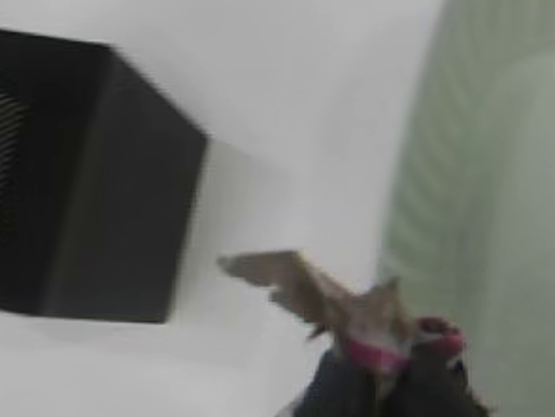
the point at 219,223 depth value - 0.347 m
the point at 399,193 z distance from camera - 0.255 m
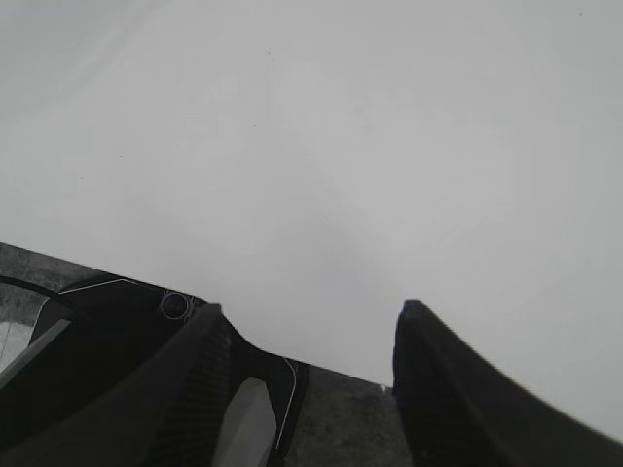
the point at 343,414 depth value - 1.062 m
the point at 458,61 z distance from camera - 0.365 m
